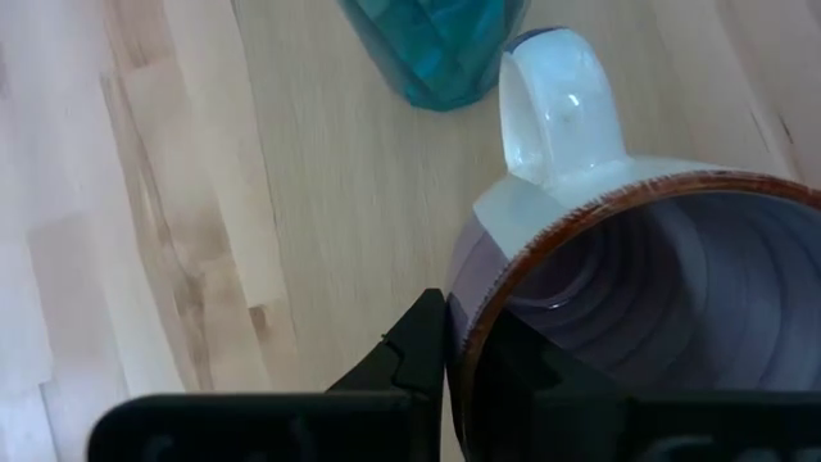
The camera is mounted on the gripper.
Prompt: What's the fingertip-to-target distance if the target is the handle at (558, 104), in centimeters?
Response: It's 5.5 cm.

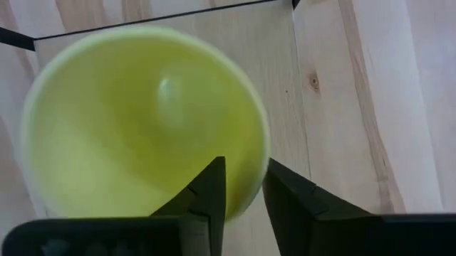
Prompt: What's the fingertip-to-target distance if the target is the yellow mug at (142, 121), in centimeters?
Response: It's 7.2 cm.

